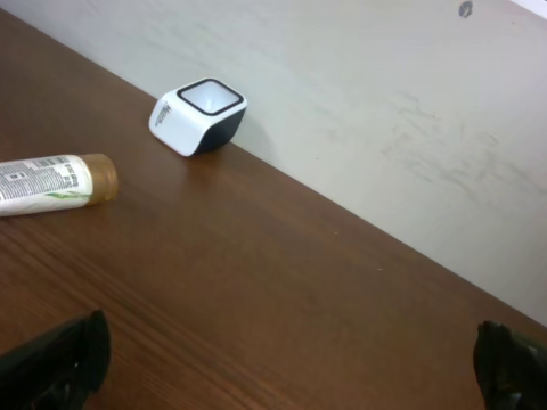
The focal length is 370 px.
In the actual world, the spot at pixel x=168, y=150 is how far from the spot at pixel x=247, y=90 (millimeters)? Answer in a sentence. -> The Euclidean distance from the spot at pixel x=168, y=150 to the spot at pixel x=247, y=90 measures 180 millimeters.
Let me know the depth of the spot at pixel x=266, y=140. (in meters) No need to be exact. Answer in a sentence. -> From the lens, the spot at pixel x=266, y=140 is about 0.64 meters away.
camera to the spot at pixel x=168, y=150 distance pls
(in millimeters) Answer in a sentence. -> The spot at pixel x=168, y=150 is at a depth of 528 millimeters.
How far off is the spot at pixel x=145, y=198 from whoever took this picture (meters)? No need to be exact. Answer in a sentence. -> From where the picture was taken, the spot at pixel x=145, y=198 is about 0.41 meters away.
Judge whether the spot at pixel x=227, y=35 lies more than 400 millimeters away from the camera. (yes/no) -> Yes
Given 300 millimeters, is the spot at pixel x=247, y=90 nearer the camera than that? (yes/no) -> No
